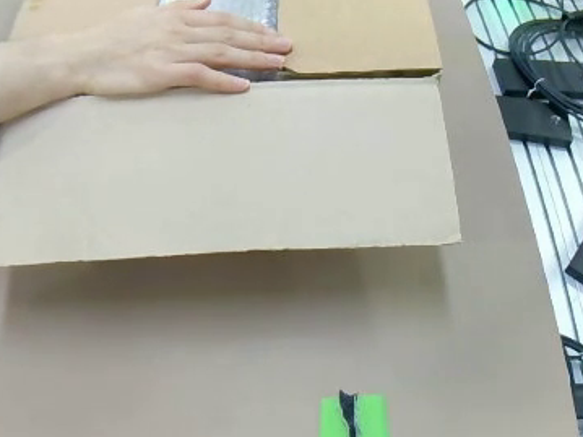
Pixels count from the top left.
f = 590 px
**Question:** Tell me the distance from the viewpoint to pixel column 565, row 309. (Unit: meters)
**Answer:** I'd say 0.581 meters.

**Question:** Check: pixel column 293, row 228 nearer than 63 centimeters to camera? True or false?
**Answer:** True

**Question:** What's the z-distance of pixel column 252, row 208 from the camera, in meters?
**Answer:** Looks like 0.367 meters.

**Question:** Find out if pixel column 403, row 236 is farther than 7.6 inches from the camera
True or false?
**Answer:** True

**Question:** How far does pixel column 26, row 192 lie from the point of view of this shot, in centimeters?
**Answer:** It's roughly 37.0 centimeters from the lens.

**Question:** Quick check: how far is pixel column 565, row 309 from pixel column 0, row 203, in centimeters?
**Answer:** Roughly 54.7 centimeters in a straight line.

